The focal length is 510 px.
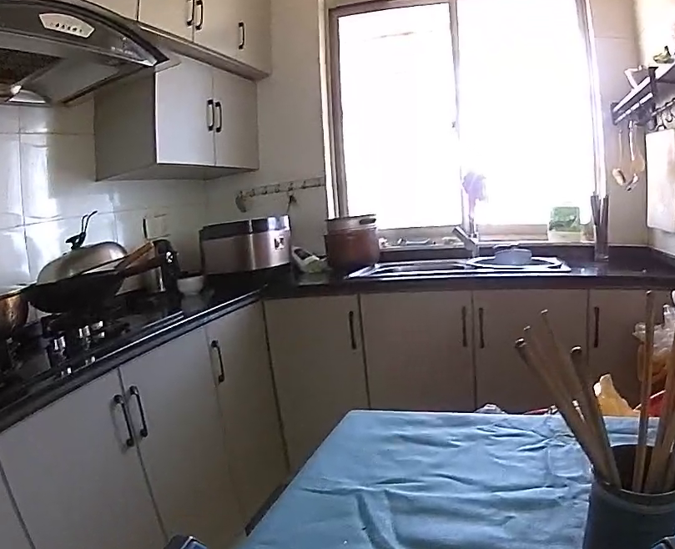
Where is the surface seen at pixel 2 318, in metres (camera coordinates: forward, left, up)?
(0.975, 0.755, -0.047)

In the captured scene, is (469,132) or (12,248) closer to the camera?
(12,248)

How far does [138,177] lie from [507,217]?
1522mm

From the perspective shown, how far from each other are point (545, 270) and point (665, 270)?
1.349ft

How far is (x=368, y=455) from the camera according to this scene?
595 millimetres

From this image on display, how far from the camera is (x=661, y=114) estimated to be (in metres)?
1.492

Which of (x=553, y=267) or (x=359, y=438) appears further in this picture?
(x=553, y=267)

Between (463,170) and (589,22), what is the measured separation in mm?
882

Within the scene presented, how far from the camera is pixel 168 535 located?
1.175 meters

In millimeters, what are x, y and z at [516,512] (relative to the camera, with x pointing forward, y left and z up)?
(435, -171, -228)

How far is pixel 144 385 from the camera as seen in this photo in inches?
46.73

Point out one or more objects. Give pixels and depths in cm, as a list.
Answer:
- dark perforated utensil holder (635, 533): 28.3 cm

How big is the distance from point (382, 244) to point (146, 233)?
1027mm

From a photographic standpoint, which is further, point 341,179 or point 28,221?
point 341,179

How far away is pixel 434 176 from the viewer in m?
2.221

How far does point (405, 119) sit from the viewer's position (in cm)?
222.9

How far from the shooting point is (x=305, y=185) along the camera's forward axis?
2290 millimetres

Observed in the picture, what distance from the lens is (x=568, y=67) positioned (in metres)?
1.952
